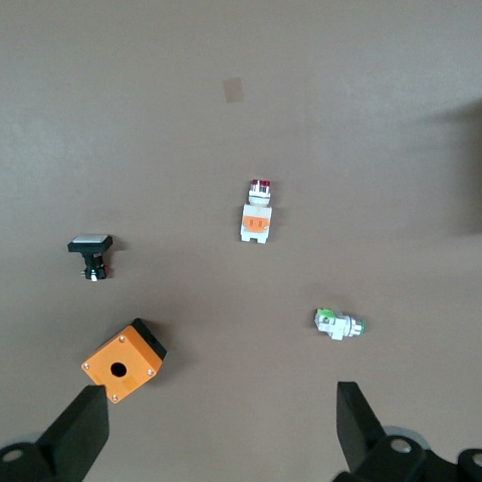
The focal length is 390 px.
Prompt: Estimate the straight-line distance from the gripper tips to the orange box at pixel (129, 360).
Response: 39.0 centimetres

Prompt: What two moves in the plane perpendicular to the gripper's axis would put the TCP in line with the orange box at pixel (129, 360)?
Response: 14.9 centimetres to the left, 12.1 centimetres down

